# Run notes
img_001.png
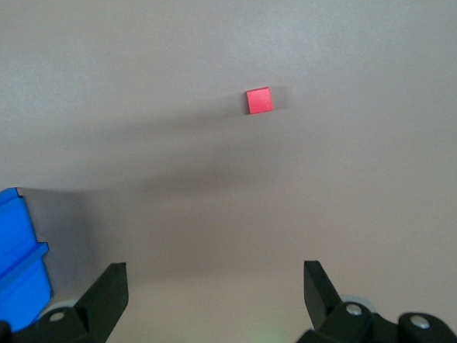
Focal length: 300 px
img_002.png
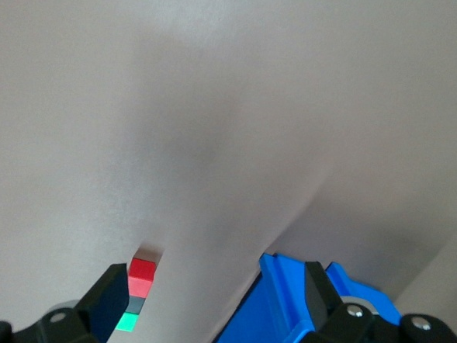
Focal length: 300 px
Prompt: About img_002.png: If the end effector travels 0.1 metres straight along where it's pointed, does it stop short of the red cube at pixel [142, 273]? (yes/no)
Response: Yes.

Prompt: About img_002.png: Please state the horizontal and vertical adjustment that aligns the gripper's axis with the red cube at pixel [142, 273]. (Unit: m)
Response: 0.118 metres to the left, 0.131 metres down.

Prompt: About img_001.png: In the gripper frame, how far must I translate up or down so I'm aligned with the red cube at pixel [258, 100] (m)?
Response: 0.113 metres up.

